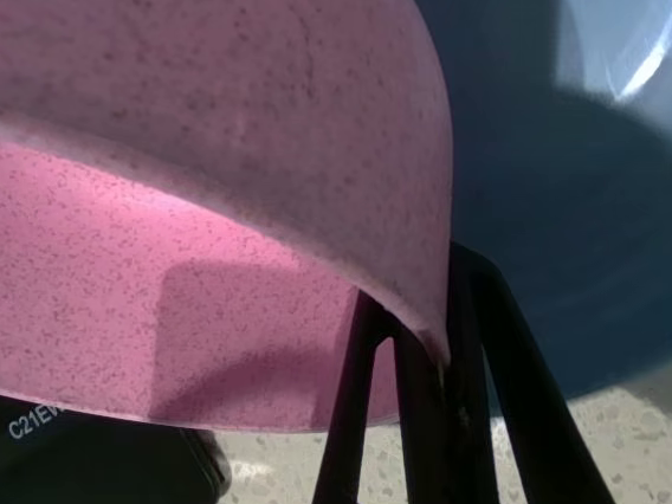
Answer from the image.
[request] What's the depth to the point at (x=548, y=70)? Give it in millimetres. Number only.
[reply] 163
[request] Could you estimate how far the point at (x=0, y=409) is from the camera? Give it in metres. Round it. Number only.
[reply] 0.21
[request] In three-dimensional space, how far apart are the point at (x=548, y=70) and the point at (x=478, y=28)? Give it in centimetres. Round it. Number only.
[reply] 2
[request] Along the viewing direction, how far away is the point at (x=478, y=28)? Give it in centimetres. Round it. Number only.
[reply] 17
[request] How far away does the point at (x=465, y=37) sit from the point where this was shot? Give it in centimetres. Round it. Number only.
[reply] 17
